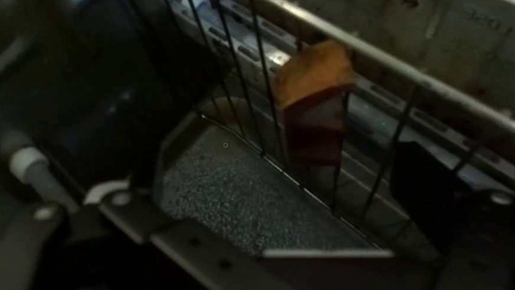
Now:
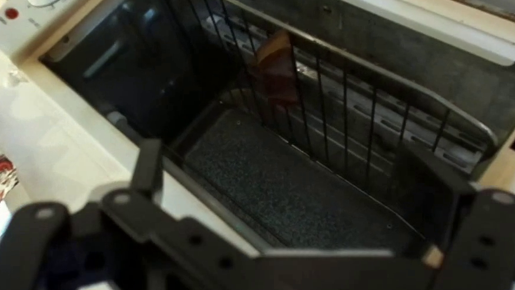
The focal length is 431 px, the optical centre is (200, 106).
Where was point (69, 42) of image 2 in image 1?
out of view
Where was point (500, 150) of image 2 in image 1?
out of view
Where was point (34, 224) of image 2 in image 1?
on the gripper
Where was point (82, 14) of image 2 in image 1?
out of view
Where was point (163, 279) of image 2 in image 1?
on the gripper
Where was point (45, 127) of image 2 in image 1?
out of view
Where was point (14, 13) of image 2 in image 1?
out of view
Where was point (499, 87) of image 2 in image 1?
out of view
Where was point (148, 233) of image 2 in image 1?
on the gripper
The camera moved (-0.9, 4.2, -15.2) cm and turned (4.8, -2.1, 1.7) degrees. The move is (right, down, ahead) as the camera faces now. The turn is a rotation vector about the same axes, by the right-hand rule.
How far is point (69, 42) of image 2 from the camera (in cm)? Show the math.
Same point in image 1: out of view, so can't triangulate
Estimated depth ≈ 33.1 cm
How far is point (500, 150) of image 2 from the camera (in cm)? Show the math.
Same point in image 1: out of view, so can't triangulate
Estimated depth ≈ 19.3 cm
